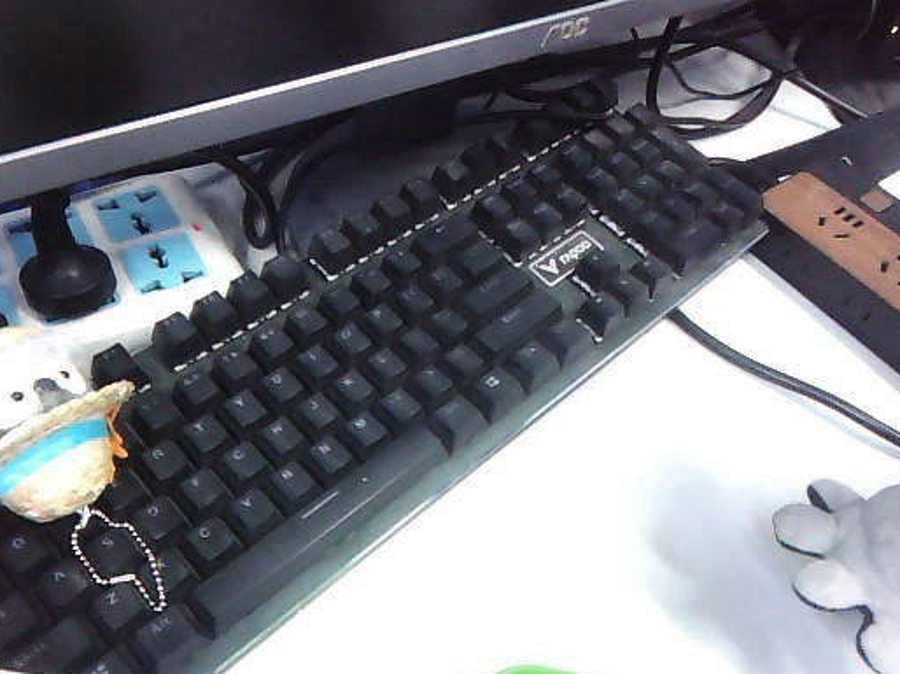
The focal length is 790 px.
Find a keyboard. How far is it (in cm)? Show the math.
Position in the image: (314, 400)
Edge pixels: (259, 274), (399, 524)
Span in the image = √((399 − 259)² + (524 − 274)²) = 287 px
Physical span ≈ 13.1 cm
Distance = focal length × physical span ÷ span in the image = 790 × 13.1 ÷ 287 = 36.1 cm
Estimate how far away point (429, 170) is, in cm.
42.9
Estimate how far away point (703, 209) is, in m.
0.425
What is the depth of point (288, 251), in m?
0.385
